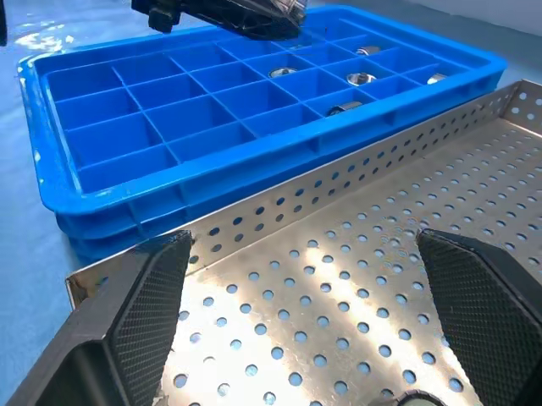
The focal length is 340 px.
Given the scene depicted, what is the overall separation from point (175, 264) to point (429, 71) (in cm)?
34.6

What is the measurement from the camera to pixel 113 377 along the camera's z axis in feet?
0.197

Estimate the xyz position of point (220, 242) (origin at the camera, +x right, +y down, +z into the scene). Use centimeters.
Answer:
(-2.8, 2.2, 20.2)

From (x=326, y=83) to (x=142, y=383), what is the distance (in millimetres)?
312

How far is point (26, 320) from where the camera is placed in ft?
0.601

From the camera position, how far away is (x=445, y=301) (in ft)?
0.290

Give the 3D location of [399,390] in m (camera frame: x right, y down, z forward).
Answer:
(0.063, 0.088, 0.160)

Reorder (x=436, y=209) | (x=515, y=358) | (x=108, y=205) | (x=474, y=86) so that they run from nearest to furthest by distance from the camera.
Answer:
(x=515, y=358) → (x=108, y=205) → (x=436, y=209) → (x=474, y=86)

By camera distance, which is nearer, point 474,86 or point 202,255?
point 202,255

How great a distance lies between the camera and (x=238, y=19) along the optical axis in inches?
9.24

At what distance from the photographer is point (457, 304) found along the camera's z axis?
82 mm

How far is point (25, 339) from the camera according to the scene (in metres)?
0.175

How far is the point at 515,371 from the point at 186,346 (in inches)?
5.74

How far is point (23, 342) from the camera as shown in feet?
0.573

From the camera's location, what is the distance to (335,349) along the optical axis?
17.3 centimetres

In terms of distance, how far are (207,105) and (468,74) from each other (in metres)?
0.228

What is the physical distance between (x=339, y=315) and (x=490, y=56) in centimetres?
29.5

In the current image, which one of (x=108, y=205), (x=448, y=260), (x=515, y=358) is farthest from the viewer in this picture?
(x=108, y=205)

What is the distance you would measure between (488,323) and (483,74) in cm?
29.5

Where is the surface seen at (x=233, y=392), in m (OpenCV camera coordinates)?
(-0.016, 0.088, 0.157)

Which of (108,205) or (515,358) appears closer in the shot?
(515,358)

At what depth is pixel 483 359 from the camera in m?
0.072

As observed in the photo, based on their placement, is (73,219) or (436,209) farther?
(436,209)
